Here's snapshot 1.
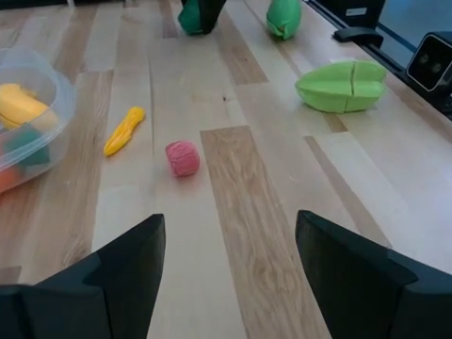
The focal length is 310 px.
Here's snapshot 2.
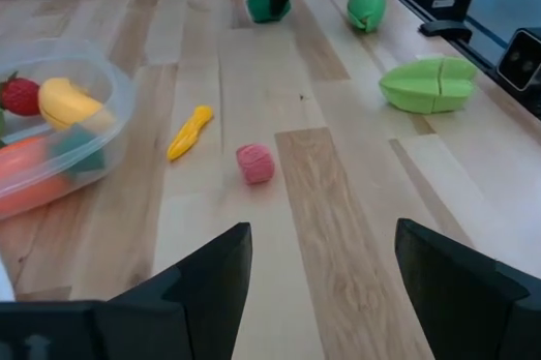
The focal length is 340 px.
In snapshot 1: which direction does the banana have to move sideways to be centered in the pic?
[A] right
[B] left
A
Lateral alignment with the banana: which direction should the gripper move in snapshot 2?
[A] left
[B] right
A
